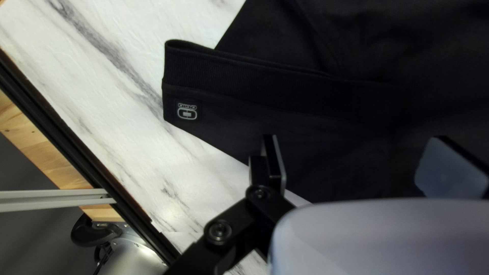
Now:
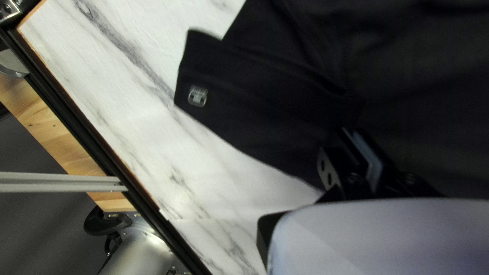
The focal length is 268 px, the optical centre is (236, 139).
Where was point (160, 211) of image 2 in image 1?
[152, 223]
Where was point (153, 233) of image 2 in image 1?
[145, 244]
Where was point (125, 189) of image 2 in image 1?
[114, 201]
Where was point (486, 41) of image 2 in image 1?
out of view
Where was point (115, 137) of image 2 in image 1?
[100, 147]
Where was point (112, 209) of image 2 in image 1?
[100, 218]
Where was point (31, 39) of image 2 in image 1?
[0, 38]
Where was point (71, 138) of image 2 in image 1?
[52, 145]
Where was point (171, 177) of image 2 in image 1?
[163, 190]
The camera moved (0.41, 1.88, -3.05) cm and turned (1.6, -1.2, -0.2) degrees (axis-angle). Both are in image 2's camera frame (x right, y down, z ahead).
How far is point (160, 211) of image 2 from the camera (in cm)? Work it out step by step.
Same point in image 1: (152, 223)
Lens distortion: small
With the camera's turn undone = (152, 223) rotated by (-1.6, 1.2, 0.2) degrees = (157, 230)
Parallax in y = 230 - 211 = 19 px
Pixels from centre = 230 - 139 = 91 px
Depth = (focal length * move down - pixels from centre * move ahead) / parallax = (268 * 1.88 - 91 * (-3.05)) / 19 = (503.84 - (-277.55)) / 19 = 781.39 / 19 = 41.1 cm
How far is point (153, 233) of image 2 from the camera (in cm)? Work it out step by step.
Same point in image 1: (145, 244)
Lens distortion: small
With the camera's turn undone = (145, 244) rotated by (-1.6, 1.2, 0.2) degrees = (150, 252)
Parallax in y = 252 - 233 = 19 px
Pixels from centre = 252 - 139 = 113 px
Depth = (focal length * move down - pixels from centre * move ahead) / parallax = (268 * 1.88 - 113 * (-3.05)) / 19 = (503.84 - (-344.65)) / 19 = 848.49 / 19 = 44.7 cm
